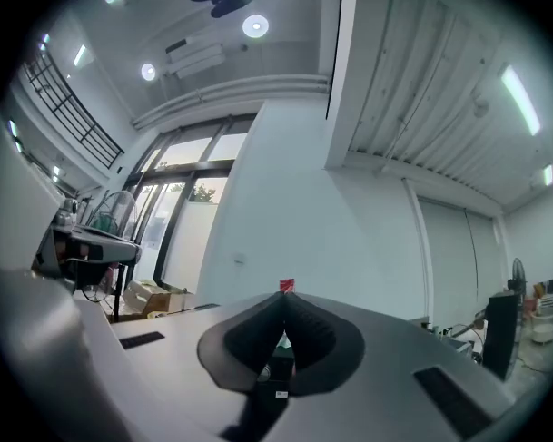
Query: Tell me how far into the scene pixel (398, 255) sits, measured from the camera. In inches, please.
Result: I'd estimate 43.5 in.
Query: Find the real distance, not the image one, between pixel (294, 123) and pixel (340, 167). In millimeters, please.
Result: ~1217 mm
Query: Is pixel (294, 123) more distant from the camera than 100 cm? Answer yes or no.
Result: yes
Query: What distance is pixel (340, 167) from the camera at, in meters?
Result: Roughly 1.554 m.
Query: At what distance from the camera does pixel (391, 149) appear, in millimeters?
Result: Looks like 1335 mm.
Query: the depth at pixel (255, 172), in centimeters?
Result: Estimated at 167.1 cm.
